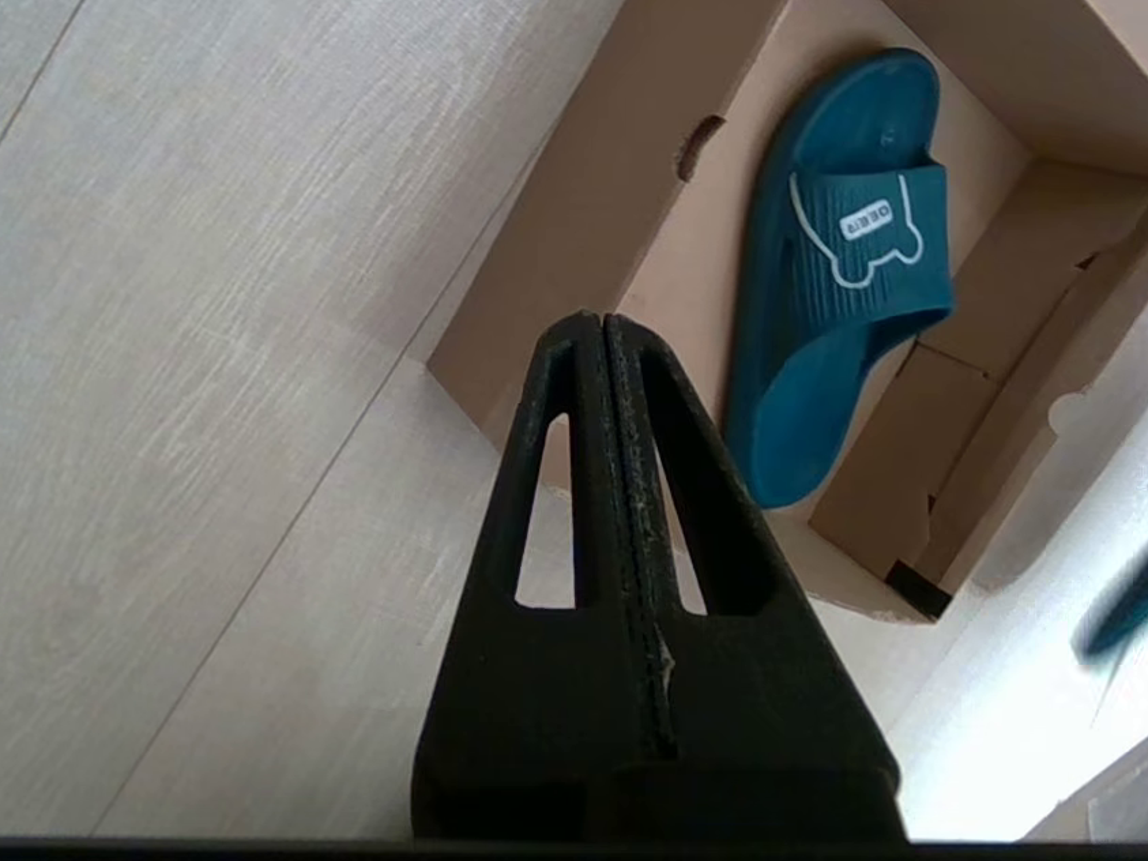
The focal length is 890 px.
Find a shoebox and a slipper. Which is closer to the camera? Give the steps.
Shoebox: at (1118, 7), depth ≈ 43.3 cm
Slipper: at (846, 279), depth ≈ 48.3 cm
Comparison: 43.3 < 48.3
Closer to the camera: shoebox
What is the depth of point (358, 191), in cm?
39.8
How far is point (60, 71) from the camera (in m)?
0.334
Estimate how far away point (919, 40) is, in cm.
51.7
